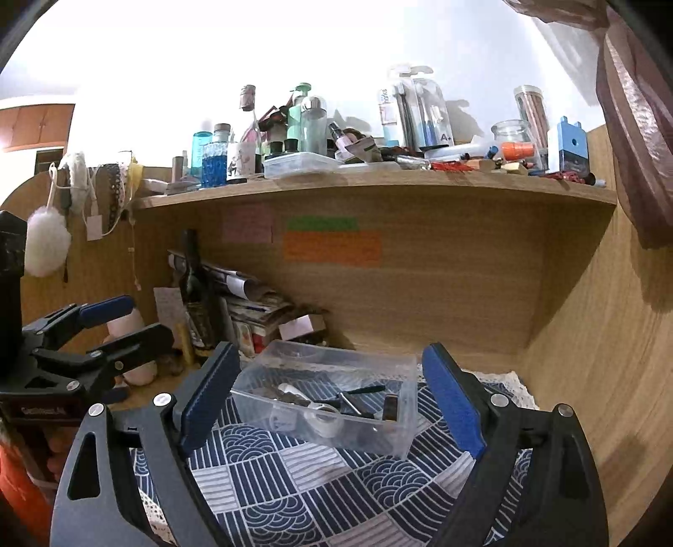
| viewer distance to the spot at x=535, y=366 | 336 mm. |
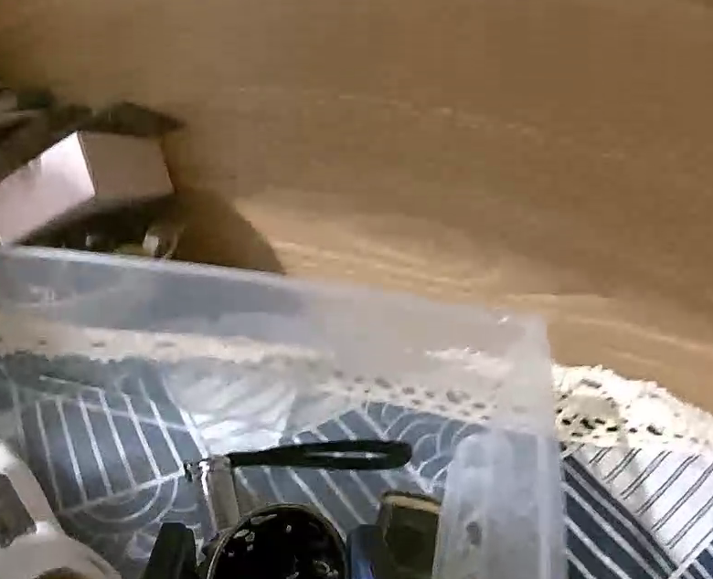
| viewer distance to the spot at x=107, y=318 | 234 mm. |
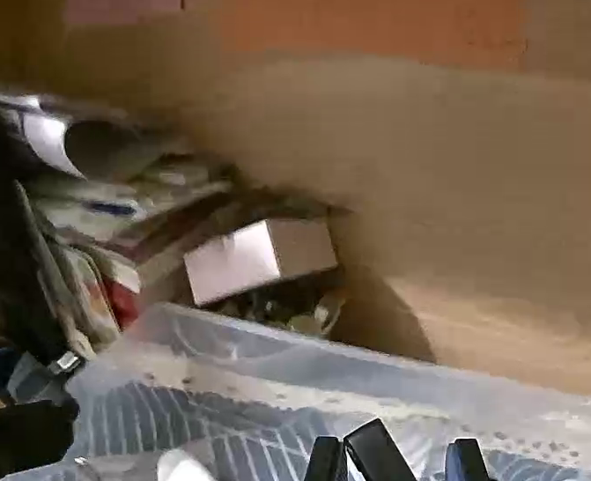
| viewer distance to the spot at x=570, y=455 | 251 mm. |
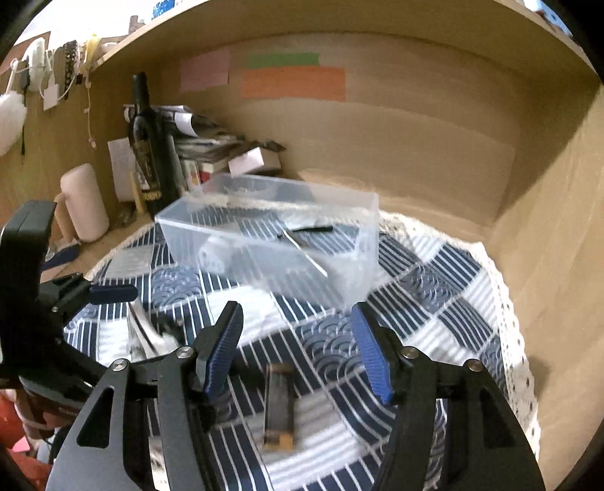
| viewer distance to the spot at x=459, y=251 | 292 mm. |
